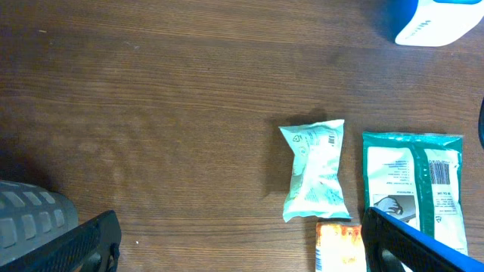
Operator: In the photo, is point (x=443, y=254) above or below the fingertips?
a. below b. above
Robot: a
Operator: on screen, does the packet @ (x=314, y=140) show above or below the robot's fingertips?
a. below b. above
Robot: b
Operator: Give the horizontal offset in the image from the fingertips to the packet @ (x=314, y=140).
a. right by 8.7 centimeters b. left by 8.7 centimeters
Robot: a
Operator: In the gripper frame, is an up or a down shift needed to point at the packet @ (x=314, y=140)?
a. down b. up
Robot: a
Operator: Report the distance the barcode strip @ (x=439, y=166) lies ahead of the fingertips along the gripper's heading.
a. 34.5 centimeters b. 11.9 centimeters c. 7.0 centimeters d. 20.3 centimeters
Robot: d
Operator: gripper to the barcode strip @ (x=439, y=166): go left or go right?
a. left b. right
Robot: b
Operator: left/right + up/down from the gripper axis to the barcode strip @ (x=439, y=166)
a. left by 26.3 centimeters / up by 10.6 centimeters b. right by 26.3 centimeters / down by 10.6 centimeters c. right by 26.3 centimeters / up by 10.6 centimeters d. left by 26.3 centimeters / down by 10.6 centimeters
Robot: b
